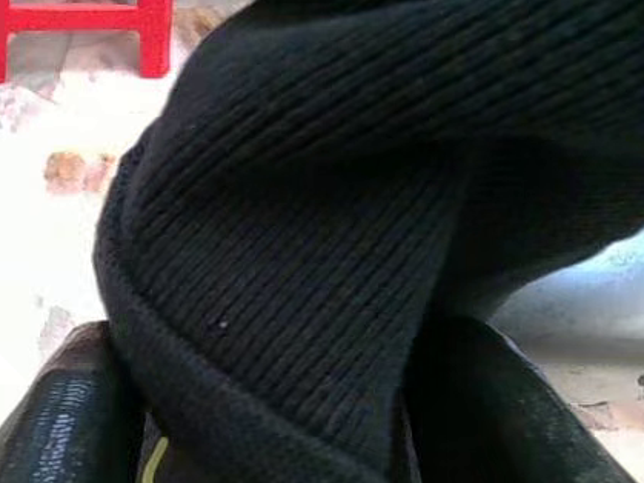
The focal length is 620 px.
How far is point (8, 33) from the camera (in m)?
0.93
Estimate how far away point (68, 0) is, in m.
1.12
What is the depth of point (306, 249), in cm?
6.6
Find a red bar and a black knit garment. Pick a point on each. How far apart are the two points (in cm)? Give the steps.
Red bar: at (29, 17), depth ≈ 92.4 cm
Black knit garment: at (426, 125), depth ≈ 5.9 cm
Difference in the image plane ≈ 53.4 cm
Depth difference = 92.4 − 5.9 = 86.5 cm
Total distance = √(difference in the image plane² + depth difference²) = √(53.4² + 86.5²) = 101.7 cm
